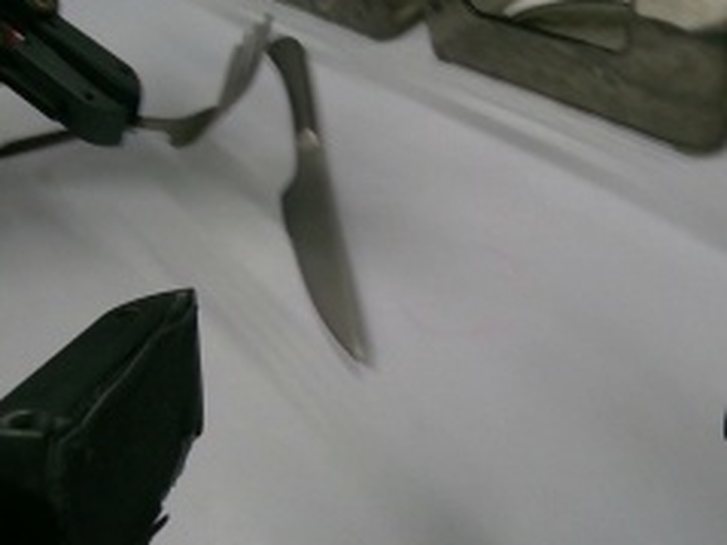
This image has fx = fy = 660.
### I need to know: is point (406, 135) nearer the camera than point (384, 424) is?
no

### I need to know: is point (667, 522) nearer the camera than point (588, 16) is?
yes

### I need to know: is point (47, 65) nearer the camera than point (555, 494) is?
no

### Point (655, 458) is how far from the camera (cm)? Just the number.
16.2

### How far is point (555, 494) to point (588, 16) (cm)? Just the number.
16.8

